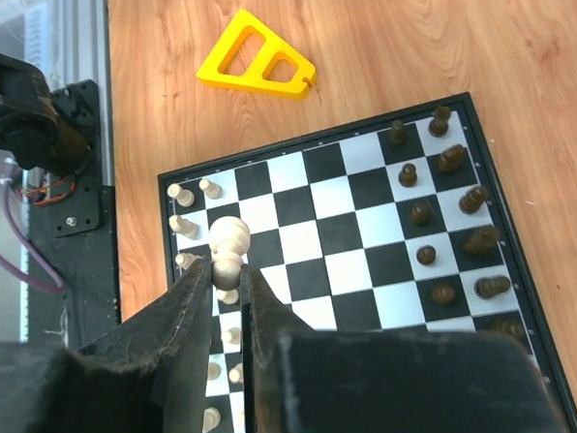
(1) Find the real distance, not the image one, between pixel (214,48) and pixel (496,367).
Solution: About 49.0 centimeters apart.
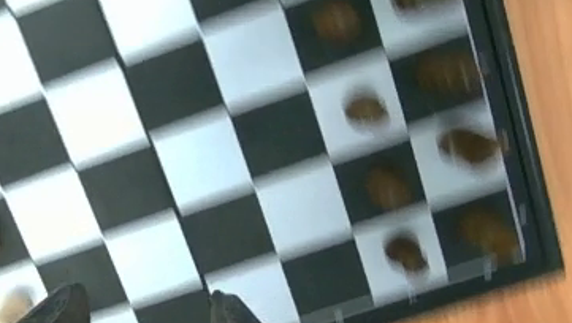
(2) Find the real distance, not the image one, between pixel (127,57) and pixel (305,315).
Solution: About 14.4 centimeters apart.
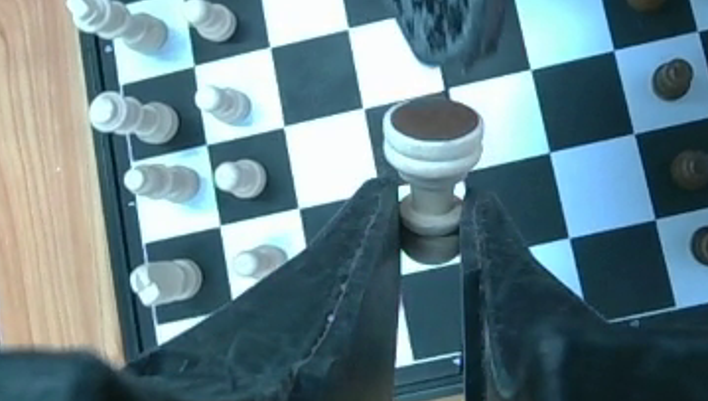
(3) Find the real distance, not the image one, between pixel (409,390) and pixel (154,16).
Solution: About 19.4 centimeters apart.
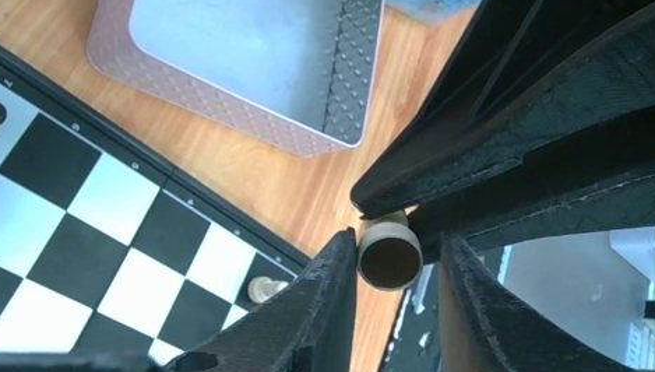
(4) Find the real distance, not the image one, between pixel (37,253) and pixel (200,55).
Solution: About 15.7 centimeters apart.
